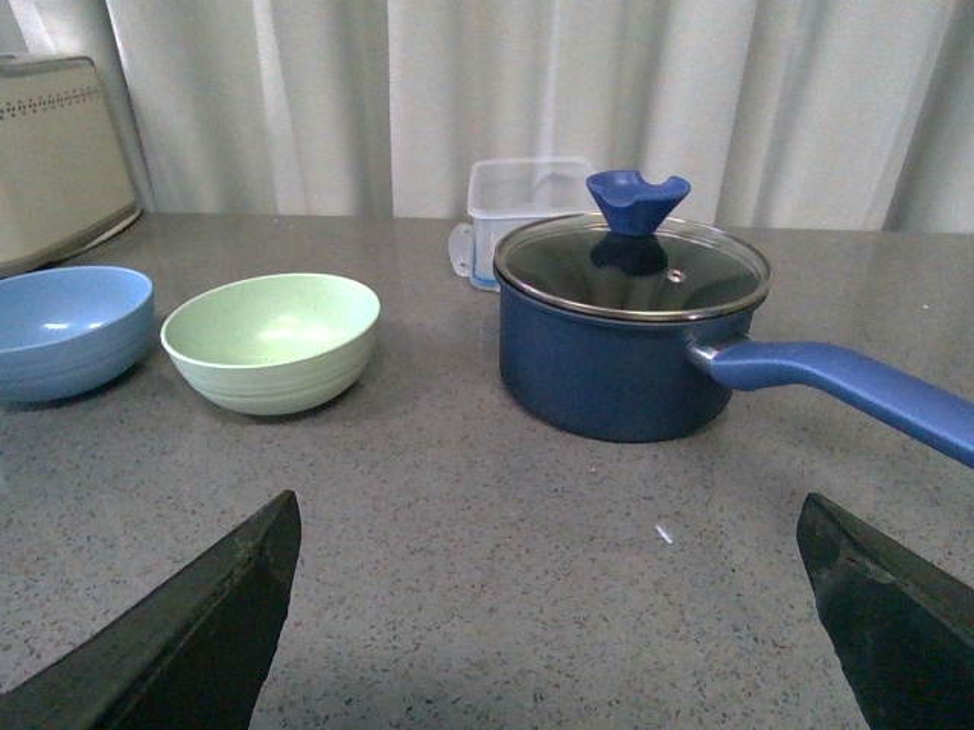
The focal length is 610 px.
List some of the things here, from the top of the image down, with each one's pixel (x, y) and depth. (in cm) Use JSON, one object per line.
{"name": "white curtain", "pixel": [840, 114], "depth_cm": 66.1}
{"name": "beige toaster", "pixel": [66, 184], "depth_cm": 61.8}
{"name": "clear plastic container", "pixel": [502, 195], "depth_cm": 71.5}
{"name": "blue pot with lid", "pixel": [629, 321], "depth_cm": 31.3}
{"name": "blue bowl", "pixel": [66, 332], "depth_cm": 45.2}
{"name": "light green bowl", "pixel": [283, 342], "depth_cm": 44.3}

